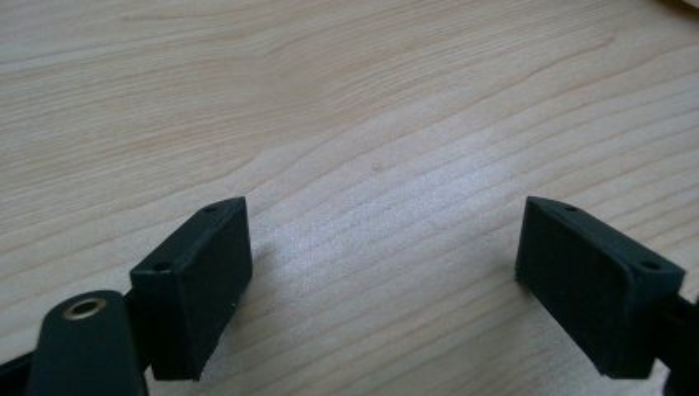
[request] Given the spot at pixel (419, 373) and the spot at pixel (483, 70), return the one closer to the camera.
[reply] The spot at pixel (419, 373) is the nearer one.
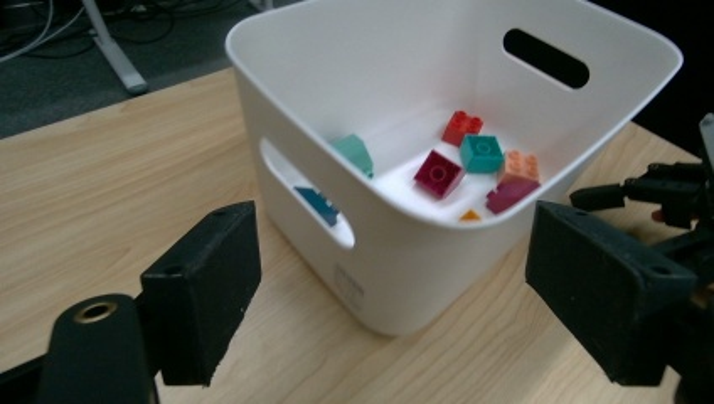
[request] Given the spot at pixel (189, 196) and the spot at pixel (310, 313), return the one closer to the camera.
[reply] The spot at pixel (310, 313) is the nearer one.
